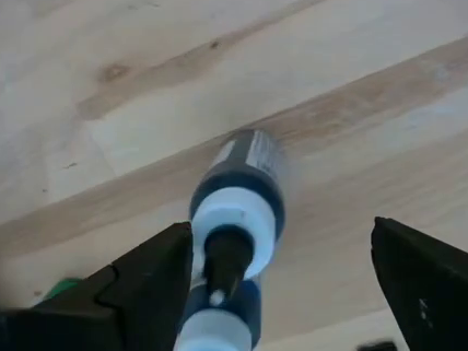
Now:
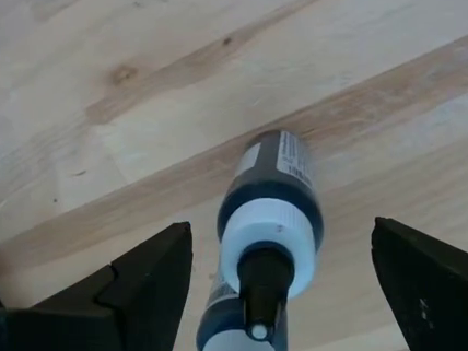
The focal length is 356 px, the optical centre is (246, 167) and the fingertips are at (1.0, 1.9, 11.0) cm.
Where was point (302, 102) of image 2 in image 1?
[282, 104]
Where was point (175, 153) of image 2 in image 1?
[162, 149]
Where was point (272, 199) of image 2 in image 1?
[239, 189]
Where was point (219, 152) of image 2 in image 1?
[203, 149]
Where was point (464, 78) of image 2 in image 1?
[430, 88]
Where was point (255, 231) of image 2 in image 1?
[221, 215]
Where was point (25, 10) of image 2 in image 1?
[22, 8]
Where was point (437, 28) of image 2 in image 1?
[406, 42]
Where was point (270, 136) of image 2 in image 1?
[244, 134]
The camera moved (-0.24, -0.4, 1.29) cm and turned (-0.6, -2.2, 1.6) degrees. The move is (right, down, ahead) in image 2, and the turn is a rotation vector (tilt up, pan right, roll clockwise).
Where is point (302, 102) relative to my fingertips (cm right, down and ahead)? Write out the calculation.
Match in image 1: (282, 104)
Lens distortion: small
With the camera's turn undone = (282, 104) rotated by (0.6, 2.2, -1.6) degrees = (294, 99)
Shift in x = 294 - 302 = -8 px, too small to triangulate
Depth by eye ≈ 18.9 cm
Right of the camera = (x - centre x) * depth / focal length = (302 - 246) * 18.9 / 356 = 3.0 cm
Down from the camera = (y - centre y) * depth / focal length = (102 - 167) * 18.9 / 356 = -3.5 cm
Offset = (right, down, depth) - fingertips = (3.0, -3.5, 18.9) - (1.0, 1.9, 11.0) = (2.0, -5.4, 7.9) cm
If I closed now, would that point be between the fingertips? no
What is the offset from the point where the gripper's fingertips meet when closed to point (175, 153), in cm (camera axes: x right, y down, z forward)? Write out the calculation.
Match in image 1: (162, 149)
Lens distortion: small
With the camera's turn undone = (162, 149) rotated by (0.6, 2.2, -1.6) degrees = (176, 148)
Shift in y = 148 - 153 = -5 px, too small to triangulate
Depth by eye ≈ 20.4 cm
Right of the camera = (x - centre x) * depth / focal length = (175 - 246) * 20.4 / 356 = -4.1 cm
Down from the camera = (y - centre y) * depth / focal length = (153 - 167) * 20.4 / 356 = -0.8 cm
Offset = (right, down, depth) - fingertips = (-4.1, -0.8, 20.4) - (1.0, 1.9, 11.0) = (-5.1, -2.7, 9.4) cm
If I closed now, would that point be between the fingertips? no
